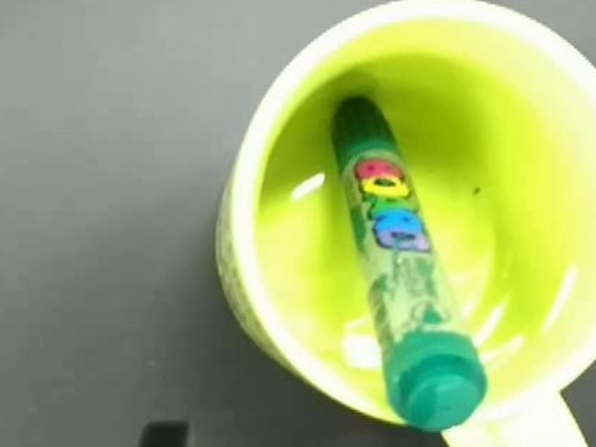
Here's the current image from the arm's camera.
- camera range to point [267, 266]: 0.300m.
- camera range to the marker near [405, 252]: 0.226m.
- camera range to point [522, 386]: 0.222m.
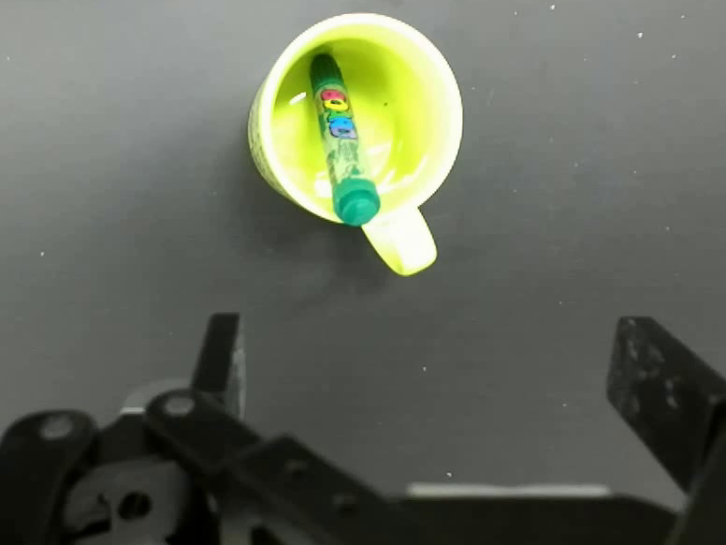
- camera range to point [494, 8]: 0.392m.
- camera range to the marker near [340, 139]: 0.299m.
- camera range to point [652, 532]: 0.093m.
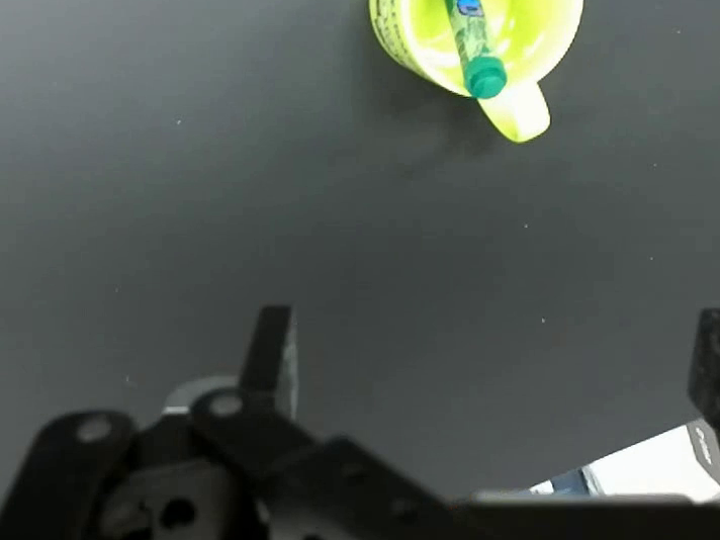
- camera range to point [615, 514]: 0.096m.
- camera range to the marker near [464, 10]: 0.354m.
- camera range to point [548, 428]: 0.543m.
